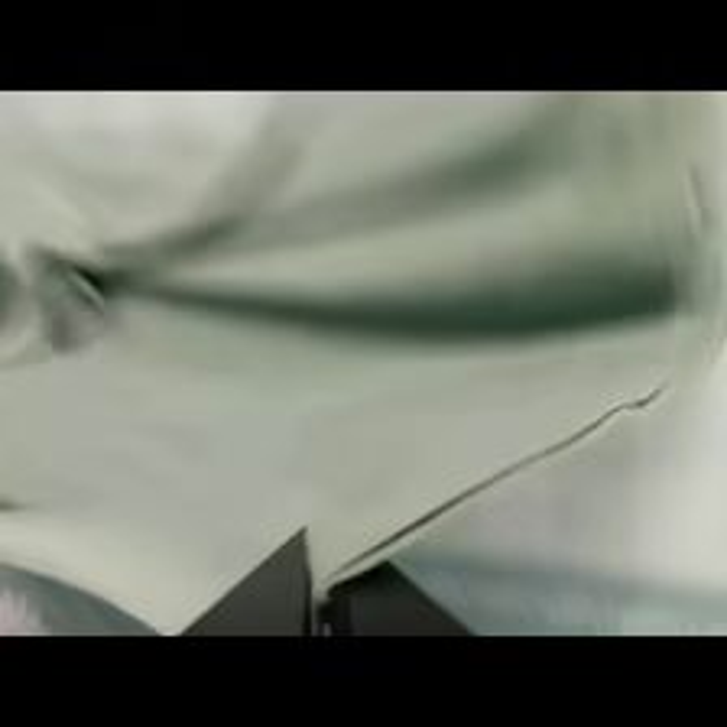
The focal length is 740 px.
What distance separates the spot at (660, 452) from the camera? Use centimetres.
Roughly 30.3 centimetres

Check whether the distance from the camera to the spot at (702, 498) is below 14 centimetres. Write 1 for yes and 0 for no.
0

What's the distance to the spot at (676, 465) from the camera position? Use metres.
Roughly 0.300 metres

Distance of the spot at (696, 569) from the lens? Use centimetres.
Roughly 30.1 centimetres

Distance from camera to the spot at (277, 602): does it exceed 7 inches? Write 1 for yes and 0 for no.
0

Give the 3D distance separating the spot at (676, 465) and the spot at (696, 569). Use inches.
Roughly 1.7 inches

